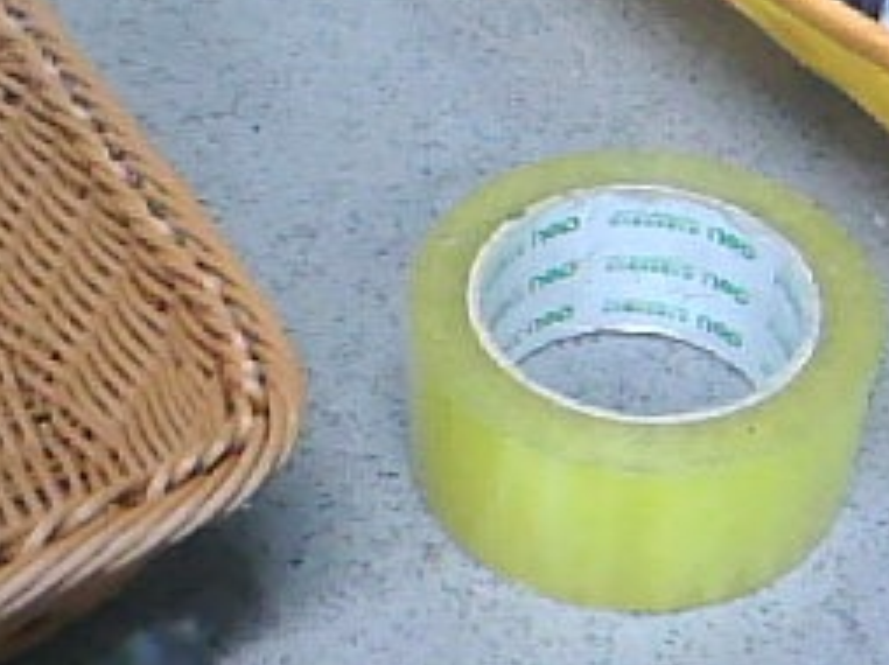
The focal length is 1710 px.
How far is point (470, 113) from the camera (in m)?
0.519
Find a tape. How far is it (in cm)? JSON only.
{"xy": [607, 505], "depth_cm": 36.6}
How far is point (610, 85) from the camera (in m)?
0.534
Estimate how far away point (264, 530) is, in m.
0.399
